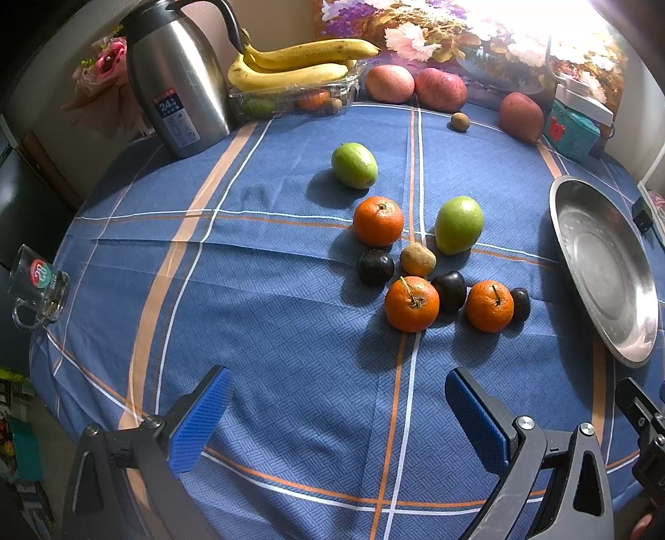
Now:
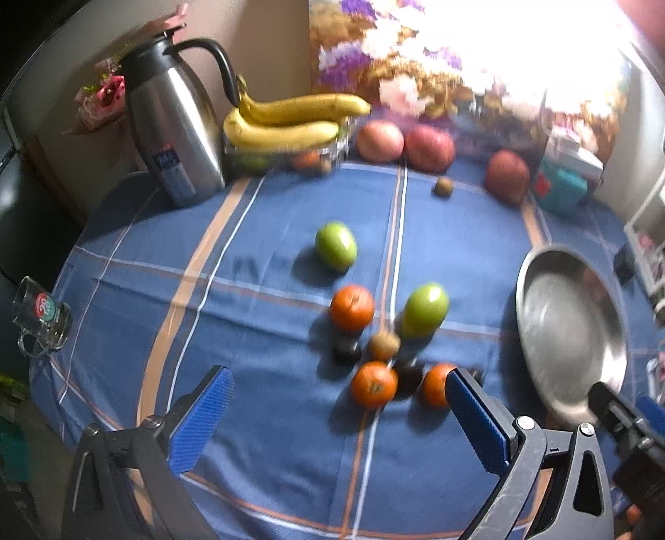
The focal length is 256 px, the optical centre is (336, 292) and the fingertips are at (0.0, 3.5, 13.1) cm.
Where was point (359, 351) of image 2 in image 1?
[390, 265]
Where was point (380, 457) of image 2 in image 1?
[422, 398]
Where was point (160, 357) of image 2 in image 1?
[157, 302]
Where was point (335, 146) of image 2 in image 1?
[345, 82]
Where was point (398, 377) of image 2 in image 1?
[439, 293]
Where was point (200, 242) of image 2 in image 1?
[204, 182]
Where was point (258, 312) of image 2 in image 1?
[269, 237]
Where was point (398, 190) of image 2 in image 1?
[413, 123]
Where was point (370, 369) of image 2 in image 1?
[406, 282]
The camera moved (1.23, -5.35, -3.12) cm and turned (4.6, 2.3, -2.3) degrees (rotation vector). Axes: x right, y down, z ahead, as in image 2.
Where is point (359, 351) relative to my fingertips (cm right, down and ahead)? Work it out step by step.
Match in image 1: (390, 265)
Lens distortion: small
Corrected for the turn = (390, 265) rotated by (-4.6, -2.3, 2.3) degrees = (380, 288)
Shift in y = 288 − 351 = -63 px
Pixels from centre = 288 − 292 = -4 px
Depth = (focal length × move down − pixels from centre × move ahead) / shift = (256 × (-5.35) − (-4) × (-3.12)) / (-63) = (-1369.6 − 12.48) / (-63) = -1382.08 / (-63) = 21.9 cm
Right of the camera ≈ 2.0 cm
Down from the camera ≈ 5.2 cm
Offset = (right, down, depth) − fingertips = (2.0, 5.2, 21.9) − (0.0, 3.5, 13.1) = (2.0, 1.7, 8.8) cm
Between the fingers? no
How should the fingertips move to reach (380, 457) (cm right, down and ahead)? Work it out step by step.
Match in image 1: (422, 398)
Lens distortion: too large to triangulate
Depth ≈ 18.2 cm
Right of the camera ≈ 3.7 cm
Down from the camera ≈ 14.0 cm
Offset = (right, down, depth) − fingertips = (3.7, 14.0, 18.2) − (0.0, 3.5, 13.1) = (3.7, 10.5, 5.1) cm
Between the fingers? no
